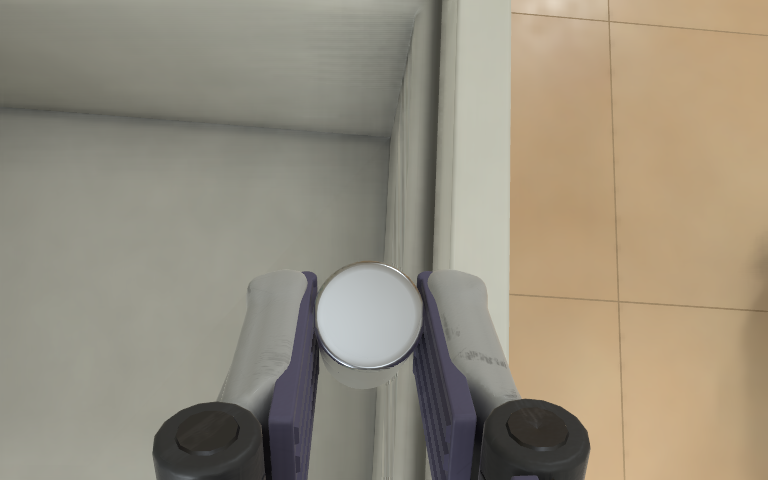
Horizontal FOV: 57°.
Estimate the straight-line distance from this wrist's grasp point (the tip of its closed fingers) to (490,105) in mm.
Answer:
117

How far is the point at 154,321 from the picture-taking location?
354 mm

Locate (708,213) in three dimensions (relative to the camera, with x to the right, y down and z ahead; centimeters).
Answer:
(48.1, -3.9, 105.8)

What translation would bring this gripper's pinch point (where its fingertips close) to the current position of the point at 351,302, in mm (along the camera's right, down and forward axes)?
(-3, -12, -3)

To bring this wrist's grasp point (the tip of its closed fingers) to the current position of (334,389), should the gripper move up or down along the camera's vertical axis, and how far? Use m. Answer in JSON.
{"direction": "down", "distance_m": 0.050}

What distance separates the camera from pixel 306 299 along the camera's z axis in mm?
132

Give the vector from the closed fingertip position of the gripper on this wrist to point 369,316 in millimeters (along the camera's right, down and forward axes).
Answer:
(0, -9, -4)

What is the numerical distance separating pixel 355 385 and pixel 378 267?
0.040 metres

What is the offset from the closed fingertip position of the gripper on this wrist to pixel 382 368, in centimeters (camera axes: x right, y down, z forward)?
(0.3, 0.0, -0.6)

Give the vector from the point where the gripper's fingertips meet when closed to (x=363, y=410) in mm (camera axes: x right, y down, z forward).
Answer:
(-7, 60, 216)

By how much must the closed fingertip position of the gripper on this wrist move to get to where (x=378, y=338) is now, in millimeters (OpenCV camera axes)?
(2, -6, -5)

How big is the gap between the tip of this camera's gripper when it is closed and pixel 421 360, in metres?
0.011

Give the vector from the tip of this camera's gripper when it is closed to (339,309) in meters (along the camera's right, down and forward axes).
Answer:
(-0.005, -0.011, -0.004)

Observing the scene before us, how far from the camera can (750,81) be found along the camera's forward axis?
1.122 meters

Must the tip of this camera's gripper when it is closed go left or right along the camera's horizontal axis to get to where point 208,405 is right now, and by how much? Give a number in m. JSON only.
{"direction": "left", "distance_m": 0.022}

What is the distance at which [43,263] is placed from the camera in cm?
35.8

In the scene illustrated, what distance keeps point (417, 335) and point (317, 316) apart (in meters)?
0.019

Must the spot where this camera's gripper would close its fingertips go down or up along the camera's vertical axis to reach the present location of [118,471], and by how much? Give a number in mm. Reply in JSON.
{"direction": "down", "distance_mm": 85}

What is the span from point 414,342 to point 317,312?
19mm

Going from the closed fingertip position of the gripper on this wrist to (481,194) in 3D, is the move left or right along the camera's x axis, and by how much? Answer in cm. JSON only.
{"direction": "right", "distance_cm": 3.2}
